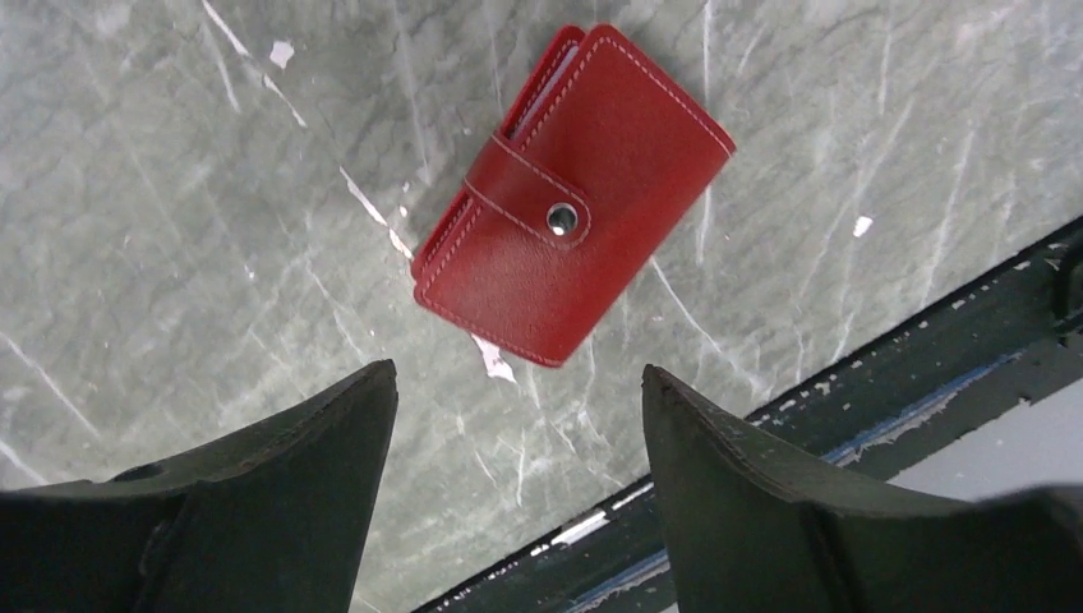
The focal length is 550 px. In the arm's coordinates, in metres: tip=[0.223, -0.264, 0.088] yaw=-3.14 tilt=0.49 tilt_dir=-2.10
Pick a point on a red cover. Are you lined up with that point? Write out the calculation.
Red cover: at (607, 146)
Where the gripper would land: (489, 303)
Offset right in the picture ≈ 0.038 m
Offset up in the picture ≈ 0.051 m
Picture right, in the arm's axes = (cos(yaw), sin(yaw)) = (cos(-3.14), sin(-3.14)) = (-1.000, -0.002)
Picture up, in the arm's axes = (-sin(yaw), cos(yaw)) = (0.002, -1.000)
Move = offset right × picture right + offset up × picture up = 0.038 × (-1.000, -0.002) + 0.051 × (0.002, -1.000) = (-0.038, -0.051) m
New position = tip + move = (0.223, -0.264) + (-0.038, -0.051) = (0.185, -0.315) m
Length of the move = √((-0.038)² + (-0.051)²) = 0.064 m
Lined up (within 0.02 m)? 0.064 ≥ 0.02, so no
